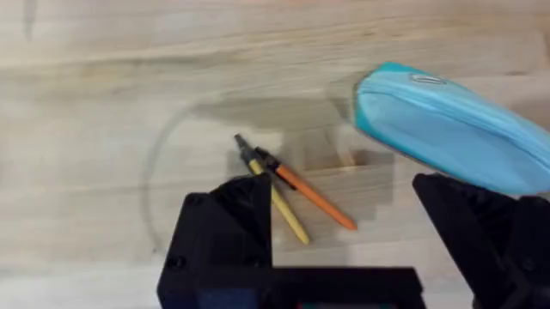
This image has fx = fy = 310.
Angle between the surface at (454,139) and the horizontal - 68°
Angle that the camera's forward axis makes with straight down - 3°
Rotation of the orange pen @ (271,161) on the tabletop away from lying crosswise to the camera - 39°
